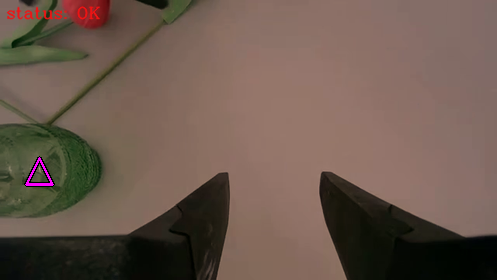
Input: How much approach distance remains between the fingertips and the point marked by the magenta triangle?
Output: 0.057 m.
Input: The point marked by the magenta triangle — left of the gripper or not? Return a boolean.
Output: True
